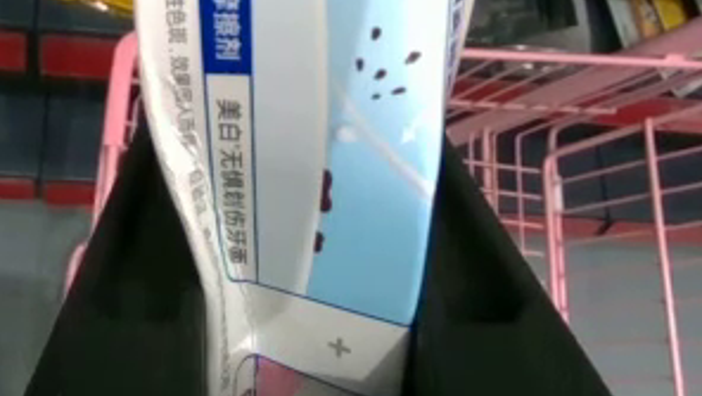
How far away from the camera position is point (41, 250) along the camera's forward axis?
1.066 metres

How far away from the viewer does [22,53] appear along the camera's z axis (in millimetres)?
627

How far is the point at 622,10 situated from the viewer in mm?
775

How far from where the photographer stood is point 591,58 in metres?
0.542

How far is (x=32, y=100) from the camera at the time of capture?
0.986 meters

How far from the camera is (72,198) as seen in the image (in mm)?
1013
